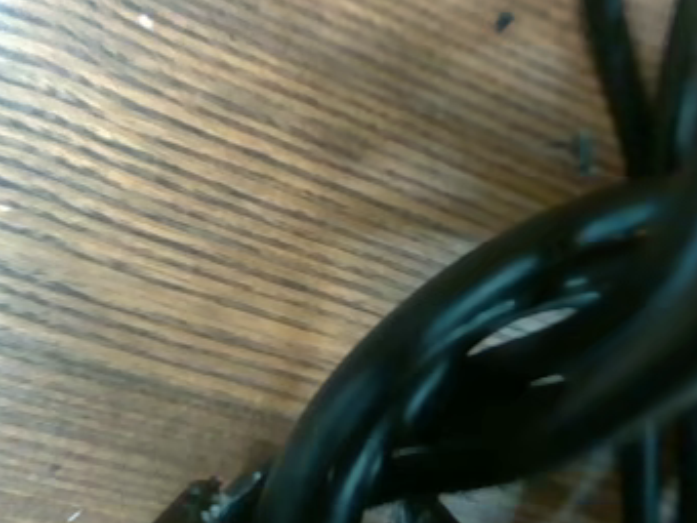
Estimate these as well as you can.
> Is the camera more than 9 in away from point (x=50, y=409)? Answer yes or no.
No.
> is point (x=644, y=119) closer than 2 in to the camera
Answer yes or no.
No.
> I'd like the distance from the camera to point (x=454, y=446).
Depth: 3.3 in.
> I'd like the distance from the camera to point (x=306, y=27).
About 3.8 in from the camera.
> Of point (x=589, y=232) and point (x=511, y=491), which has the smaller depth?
Point (x=589, y=232) is closer to the camera.
